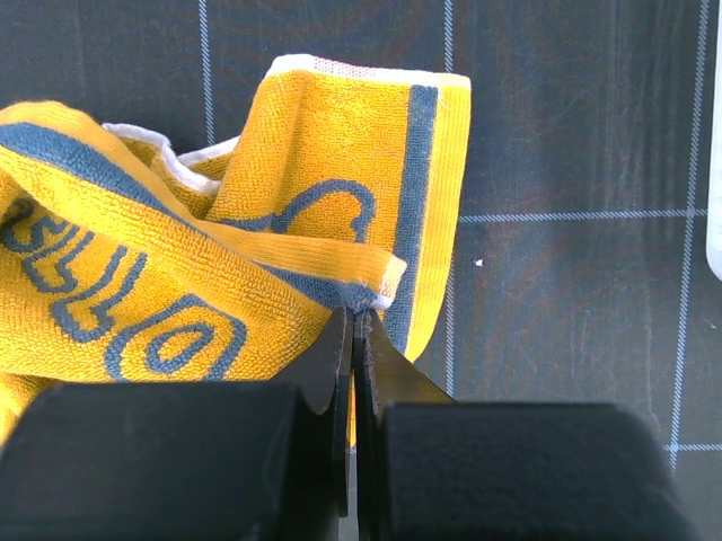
camera-to-spot at 200,213 distance (centimeters) ... 16
lens-to-spot at 72,50 distance (centimeters) ... 19
distance the spot at 72,50 to the spot at 687,29 (centimeters) ... 26
the spot at 552,266 observed depth (centimeters) ... 19
